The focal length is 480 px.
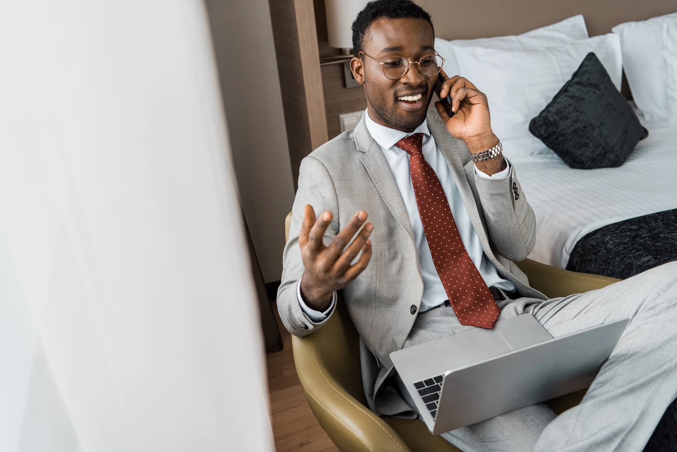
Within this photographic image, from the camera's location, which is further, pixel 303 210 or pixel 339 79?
pixel 339 79

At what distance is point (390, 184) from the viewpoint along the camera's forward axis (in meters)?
1.21

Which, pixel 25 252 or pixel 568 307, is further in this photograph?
pixel 568 307

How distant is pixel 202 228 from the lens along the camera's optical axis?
1.14 m

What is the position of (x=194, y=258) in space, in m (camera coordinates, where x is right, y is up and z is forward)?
(-0.32, -0.07, 1.07)

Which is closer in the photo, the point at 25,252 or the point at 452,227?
the point at 25,252

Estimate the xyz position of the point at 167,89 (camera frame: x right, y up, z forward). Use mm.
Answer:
(-355, 283, 1001)

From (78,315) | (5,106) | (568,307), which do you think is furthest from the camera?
(568,307)

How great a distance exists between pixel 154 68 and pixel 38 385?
605 mm

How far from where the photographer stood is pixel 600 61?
2152 mm

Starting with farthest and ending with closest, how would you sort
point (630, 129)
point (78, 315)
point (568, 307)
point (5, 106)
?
1. point (630, 129)
2. point (568, 307)
3. point (78, 315)
4. point (5, 106)

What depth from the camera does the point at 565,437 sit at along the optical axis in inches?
33.5

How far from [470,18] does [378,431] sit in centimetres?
198

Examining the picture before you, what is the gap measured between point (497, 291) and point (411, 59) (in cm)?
64

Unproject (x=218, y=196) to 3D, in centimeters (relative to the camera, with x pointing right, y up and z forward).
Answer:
(-31, 8, 126)

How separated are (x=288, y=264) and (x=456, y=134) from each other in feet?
1.79

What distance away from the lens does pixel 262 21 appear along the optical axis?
196 cm

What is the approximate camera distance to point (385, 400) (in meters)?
1.17

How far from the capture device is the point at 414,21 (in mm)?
1214

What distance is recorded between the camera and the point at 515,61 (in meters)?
2.04

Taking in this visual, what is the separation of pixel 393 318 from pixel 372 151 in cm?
43

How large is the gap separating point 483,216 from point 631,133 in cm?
117

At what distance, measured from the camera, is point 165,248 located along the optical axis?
0.95 metres
